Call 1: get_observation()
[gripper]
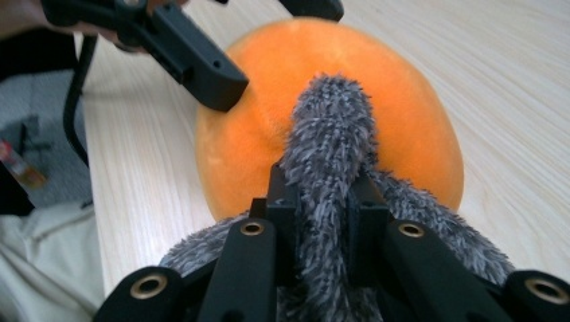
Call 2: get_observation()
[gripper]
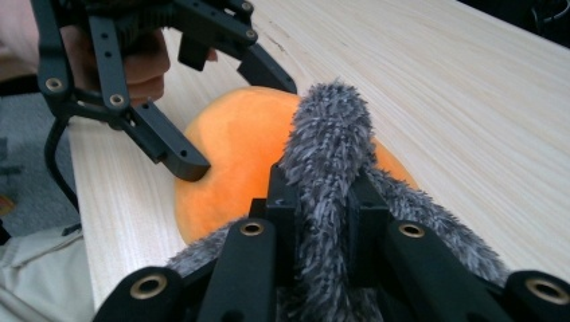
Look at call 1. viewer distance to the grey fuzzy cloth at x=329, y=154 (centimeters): 8.5
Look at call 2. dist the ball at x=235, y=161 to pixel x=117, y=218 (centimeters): 17.1
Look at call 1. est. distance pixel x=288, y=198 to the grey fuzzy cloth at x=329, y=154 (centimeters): 1.9
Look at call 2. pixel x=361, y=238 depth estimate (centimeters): 7.1
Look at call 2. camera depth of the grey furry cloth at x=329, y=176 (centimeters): 8.0
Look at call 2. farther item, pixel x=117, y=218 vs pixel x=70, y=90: pixel x=117, y=218
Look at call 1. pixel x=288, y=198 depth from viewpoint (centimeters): 7.7
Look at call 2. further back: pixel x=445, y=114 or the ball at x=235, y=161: pixel x=445, y=114
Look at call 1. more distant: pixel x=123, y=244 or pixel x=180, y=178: pixel x=180, y=178
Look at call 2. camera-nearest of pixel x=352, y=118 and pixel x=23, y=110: pixel x=352, y=118
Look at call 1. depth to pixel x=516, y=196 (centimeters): 20.1
